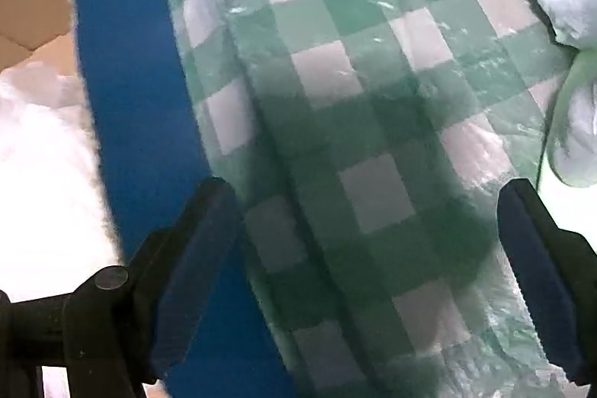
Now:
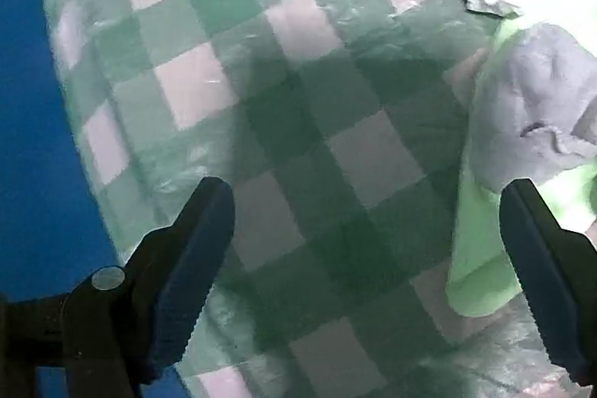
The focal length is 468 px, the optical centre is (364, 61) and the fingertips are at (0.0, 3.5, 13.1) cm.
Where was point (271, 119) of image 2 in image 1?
[391, 110]
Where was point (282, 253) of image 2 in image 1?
[394, 221]
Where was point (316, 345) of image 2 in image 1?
[414, 301]
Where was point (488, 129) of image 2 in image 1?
[569, 132]
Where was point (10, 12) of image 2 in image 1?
out of view
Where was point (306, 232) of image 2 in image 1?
[415, 204]
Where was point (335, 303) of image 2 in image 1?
[435, 265]
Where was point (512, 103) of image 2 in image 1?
[592, 112]
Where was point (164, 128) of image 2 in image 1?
[297, 108]
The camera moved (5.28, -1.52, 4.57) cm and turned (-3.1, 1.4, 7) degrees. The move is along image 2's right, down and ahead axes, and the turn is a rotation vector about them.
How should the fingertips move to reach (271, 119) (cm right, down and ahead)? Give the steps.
Match in image 1: (391, 110)
Lens distortion: small
Corrected for the turn = (391, 110) rotated by (3.1, -1.4, -7) degrees = (384, 82)
Shift in x = 384 - 271 = 113 px
Pixels from centre = 384 - 364 = 20 px
Depth = (focal length * move right - pixels from centre * move ahead) / shift = (468 * 5.28 - 20 * 4.57) / 113 = (2471.04 - 91.4) / 113 = 2379.64 / 113 = 21.1 cm
Right of the camera = (x - centre x) * depth / focal length = (271 - 364) * 21.1 / 468 = -4.2 cm
Down from the camera = (y - centre y) * depth / focal length = (119 - 61) * 21.1 / 468 = 2.6 cm
Offset = (right, down, depth) - fingertips = (-4.2, 2.6, 21.1) - (0.0, 3.5, 13.1) = (-4.2, -0.9, 8.0) cm
Between the fingers? no
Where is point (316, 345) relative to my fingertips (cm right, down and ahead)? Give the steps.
Match in image 1: (414, 301)
Lens distortion: too large to triangulate
Depth ~ 16.7 cm
Right of the camera ~ -2.0 cm
Down from the camera ~ 11.7 cm
Offset = (right, down, depth) - fingertips = (-2.0, 11.7, 16.7) - (0.0, 3.5, 13.1) = (-2.0, 8.2, 3.6) cm
Between the fingers? no
